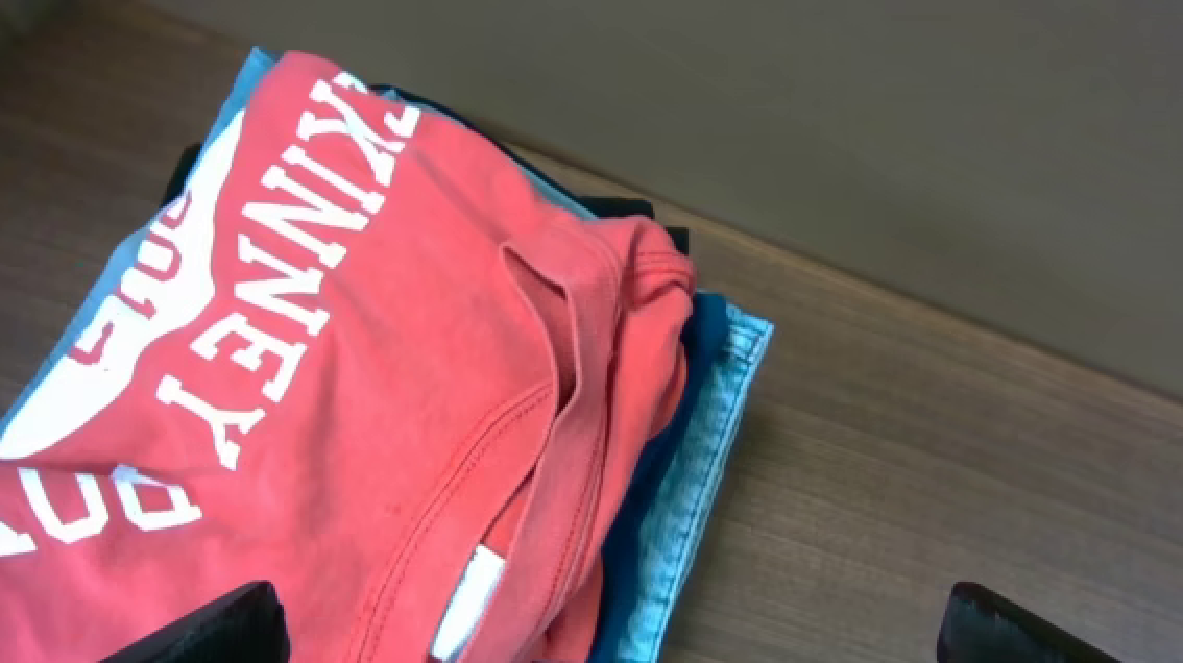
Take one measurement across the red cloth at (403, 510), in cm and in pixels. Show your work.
Actual size: about 20.0 cm
Endpoints: (71, 351), (596, 603)
Size in the image = sqrt((596 - 71)^2 + (603 - 351)^2) = 582 px
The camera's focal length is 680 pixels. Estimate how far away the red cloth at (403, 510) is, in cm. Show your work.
Distance = focal length * actual size / size in the image = 680 * 20.0 / 582 = 23.4 cm
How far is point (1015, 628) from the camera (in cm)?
7.8
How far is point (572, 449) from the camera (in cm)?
20.3
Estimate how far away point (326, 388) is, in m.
0.216
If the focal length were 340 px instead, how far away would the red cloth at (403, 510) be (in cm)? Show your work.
Distance = focal length * actual size / size in the image = 340 * 20.0 / 582 = 11.7 cm
